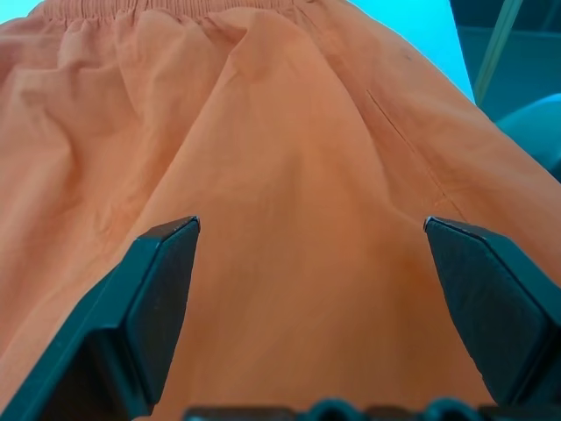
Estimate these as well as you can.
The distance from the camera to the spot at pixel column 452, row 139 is 14.5 cm.
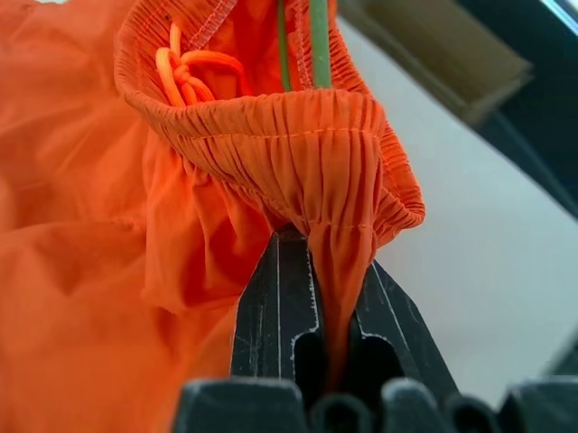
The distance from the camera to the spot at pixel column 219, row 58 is 11.8 cm.
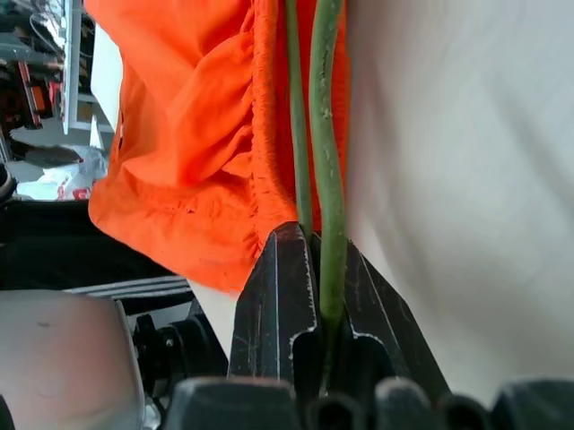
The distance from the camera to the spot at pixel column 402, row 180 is 11.2 cm.
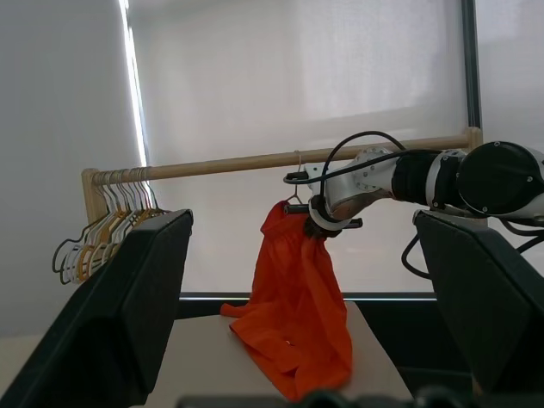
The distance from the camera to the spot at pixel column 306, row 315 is 55.8 cm.
